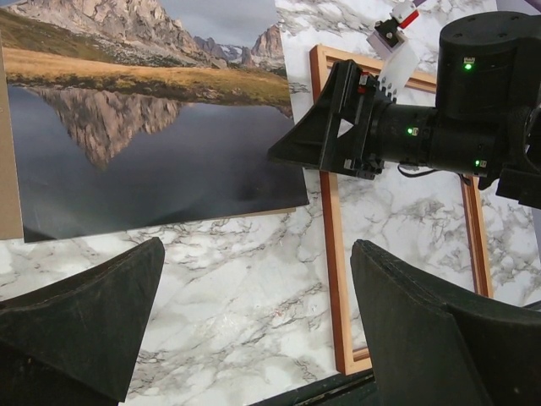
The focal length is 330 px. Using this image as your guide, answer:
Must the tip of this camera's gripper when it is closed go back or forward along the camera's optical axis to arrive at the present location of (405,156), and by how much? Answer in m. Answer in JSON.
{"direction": "forward", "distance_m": 0.158}

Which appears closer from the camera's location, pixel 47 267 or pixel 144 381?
pixel 47 267

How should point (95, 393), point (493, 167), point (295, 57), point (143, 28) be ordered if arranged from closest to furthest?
point (95, 393), point (493, 167), point (143, 28), point (295, 57)

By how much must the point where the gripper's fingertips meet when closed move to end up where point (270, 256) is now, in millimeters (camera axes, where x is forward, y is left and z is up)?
(248, -4, -41)

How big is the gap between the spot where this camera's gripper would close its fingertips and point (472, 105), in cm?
20.6

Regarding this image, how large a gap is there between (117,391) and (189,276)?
0.817ft

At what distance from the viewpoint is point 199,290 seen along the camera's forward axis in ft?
1.15

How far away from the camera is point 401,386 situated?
9.4cm

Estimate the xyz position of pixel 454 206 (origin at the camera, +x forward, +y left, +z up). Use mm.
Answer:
(575, -318, 1)

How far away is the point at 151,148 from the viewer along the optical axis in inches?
13.50

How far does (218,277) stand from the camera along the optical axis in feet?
1.19

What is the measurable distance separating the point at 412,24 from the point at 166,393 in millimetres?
674

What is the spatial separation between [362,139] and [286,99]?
15.9 cm

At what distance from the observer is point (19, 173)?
28.7 cm

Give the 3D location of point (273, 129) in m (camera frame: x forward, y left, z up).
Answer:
(0.415, -0.001, 0.097)

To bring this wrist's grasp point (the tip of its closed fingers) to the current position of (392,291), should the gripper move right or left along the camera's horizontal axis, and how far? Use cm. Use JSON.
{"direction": "right", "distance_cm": 4.3}

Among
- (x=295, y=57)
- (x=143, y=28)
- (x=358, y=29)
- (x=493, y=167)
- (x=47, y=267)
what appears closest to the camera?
(x=493, y=167)

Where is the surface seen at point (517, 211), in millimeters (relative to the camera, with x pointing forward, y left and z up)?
(673, -504, -8)

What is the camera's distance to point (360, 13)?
20.70 inches

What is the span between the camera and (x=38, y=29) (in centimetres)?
31.0

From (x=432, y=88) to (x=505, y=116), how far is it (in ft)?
1.25

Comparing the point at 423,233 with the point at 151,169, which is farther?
the point at 423,233

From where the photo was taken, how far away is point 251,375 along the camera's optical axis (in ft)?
1.21

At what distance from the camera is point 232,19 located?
41.0 cm

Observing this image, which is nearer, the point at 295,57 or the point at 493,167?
the point at 493,167

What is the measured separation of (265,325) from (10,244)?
0.26 m

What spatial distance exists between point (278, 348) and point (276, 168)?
215 mm
